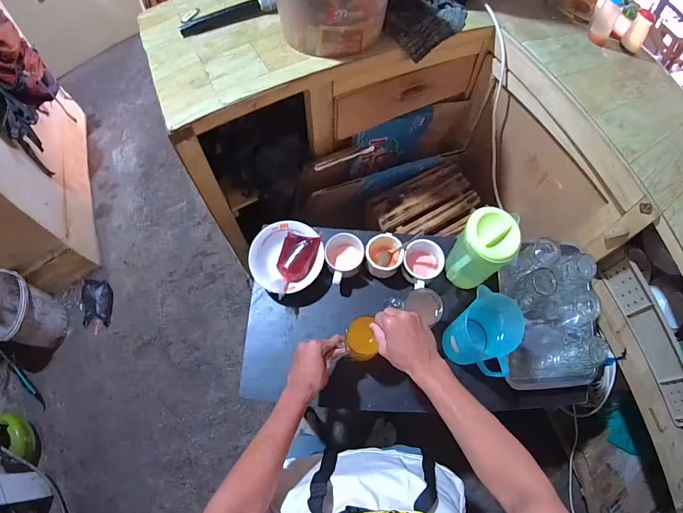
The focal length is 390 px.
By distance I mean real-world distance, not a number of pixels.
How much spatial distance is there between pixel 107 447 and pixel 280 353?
110.1cm

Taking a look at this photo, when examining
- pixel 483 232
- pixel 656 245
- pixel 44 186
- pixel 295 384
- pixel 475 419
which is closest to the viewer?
pixel 475 419

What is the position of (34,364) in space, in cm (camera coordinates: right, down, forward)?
(-139.3, 50.6, 129.7)

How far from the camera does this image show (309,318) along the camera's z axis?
2.686 ft

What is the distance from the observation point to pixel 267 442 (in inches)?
18.20

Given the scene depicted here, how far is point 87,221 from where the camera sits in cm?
155.6

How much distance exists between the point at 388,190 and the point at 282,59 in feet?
1.549

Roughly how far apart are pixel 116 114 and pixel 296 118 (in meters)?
1.729

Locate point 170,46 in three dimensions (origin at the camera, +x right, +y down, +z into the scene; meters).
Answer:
(-0.395, -0.484, 0.733)

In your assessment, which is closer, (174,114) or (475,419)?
(475,419)

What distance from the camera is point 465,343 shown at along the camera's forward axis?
690 millimetres

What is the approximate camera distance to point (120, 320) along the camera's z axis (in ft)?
4.888

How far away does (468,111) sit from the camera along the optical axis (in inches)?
40.68

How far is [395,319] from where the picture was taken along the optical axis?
569 millimetres

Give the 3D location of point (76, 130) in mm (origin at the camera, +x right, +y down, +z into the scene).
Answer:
(-1511, -710, 1742)

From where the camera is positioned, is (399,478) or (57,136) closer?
(399,478)

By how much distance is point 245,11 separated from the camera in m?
0.752

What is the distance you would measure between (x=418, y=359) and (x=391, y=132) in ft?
2.118

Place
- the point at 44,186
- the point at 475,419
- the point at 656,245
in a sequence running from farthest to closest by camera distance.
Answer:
the point at 44,186, the point at 656,245, the point at 475,419

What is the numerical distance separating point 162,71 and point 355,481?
0.839 meters

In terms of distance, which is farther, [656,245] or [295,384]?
[656,245]

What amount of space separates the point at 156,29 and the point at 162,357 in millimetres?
1245

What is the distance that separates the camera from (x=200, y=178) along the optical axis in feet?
2.542
